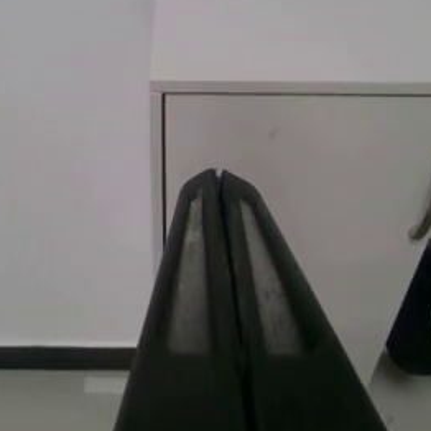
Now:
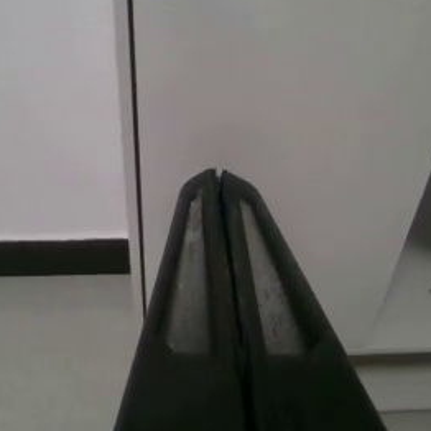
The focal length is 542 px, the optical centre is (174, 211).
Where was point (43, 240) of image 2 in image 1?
[84, 347]
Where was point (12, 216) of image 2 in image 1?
[60, 329]
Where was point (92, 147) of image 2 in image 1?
[128, 288]
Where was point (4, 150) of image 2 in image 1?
[58, 288]
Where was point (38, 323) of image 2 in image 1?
[79, 414]
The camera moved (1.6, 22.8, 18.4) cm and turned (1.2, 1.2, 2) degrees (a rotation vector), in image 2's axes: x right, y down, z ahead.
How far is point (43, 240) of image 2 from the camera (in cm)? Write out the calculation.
In image 1: (84, 347)
Lens distortion: small
Corrected for the turn = (84, 347) rotated by (-1.2, -1.2, -2) degrees = (77, 363)
Parallax in y = 363 - 240 = 123 px
Pixels from centre = 363 - 211 = 152 px
Depth = (focal length * move down - pixels from centre * move ahead) / parallax = (542 * 22.8 - 152 * 18.4) / 123 = (12357.6 - 2796.8) / 123 = 9560.8 / 123 = 77.7 cm
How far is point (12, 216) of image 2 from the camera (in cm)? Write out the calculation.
In image 1: (60, 329)
Lens distortion: small
Corrected for the turn = (60, 329) rotated by (-1.2, -1.2, -2) degrees = (52, 346)
Parallax in y = 346 - 216 = 130 px
Pixels from centre = 346 - 211 = 135 px
Depth = (focal length * move down - pixels from centre * move ahead) / parallax = (542 * 22.8 - 135 * 18.4) / 130 = (12357.6 - 2484) / 130 = 9873.6 / 130 = 76.0 cm
